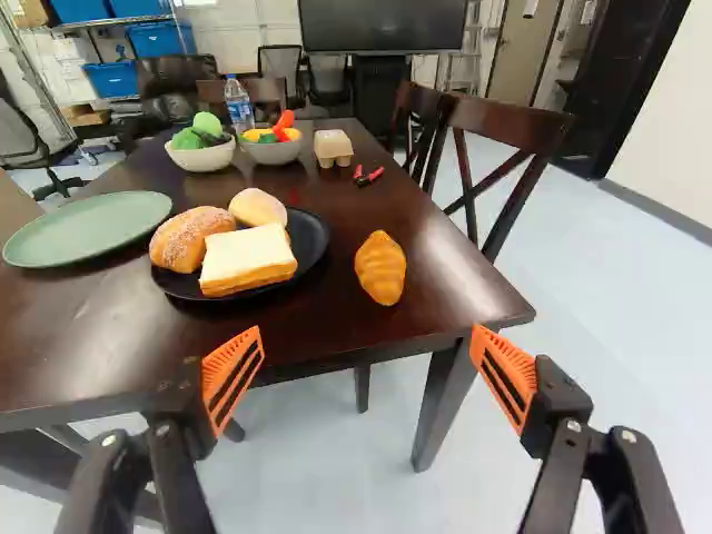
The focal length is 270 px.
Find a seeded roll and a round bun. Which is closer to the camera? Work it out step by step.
Seeded roll: pixel (184, 238), depth ≈ 36.4 cm
Round bun: pixel (258, 207), depth ≈ 42.6 cm
Comparison: 36.4 < 42.6
Answer: seeded roll
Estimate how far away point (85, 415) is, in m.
0.250
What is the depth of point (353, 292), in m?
0.354
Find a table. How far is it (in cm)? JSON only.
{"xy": [445, 273], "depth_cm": 38.3}
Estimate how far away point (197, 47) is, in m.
2.662
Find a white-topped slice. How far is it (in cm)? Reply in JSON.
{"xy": [247, 254], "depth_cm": 34.4}
